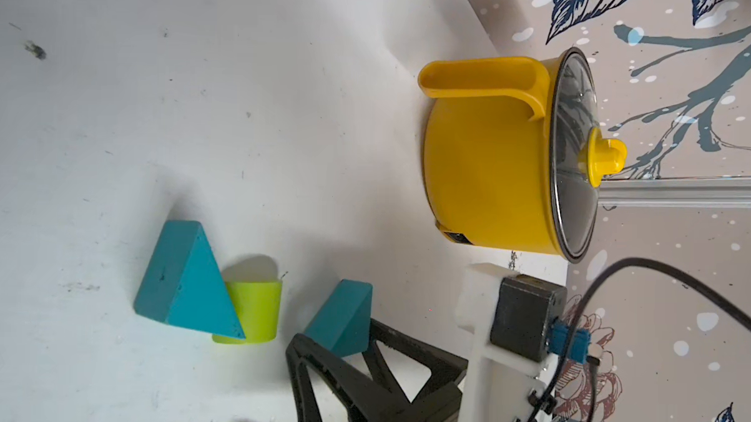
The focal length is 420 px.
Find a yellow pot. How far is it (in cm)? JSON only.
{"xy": [514, 122], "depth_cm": 31.9}
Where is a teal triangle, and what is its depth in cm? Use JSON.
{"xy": [185, 299], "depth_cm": 17.7}
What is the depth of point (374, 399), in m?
0.201
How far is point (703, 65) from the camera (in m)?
0.536
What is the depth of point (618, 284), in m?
0.824
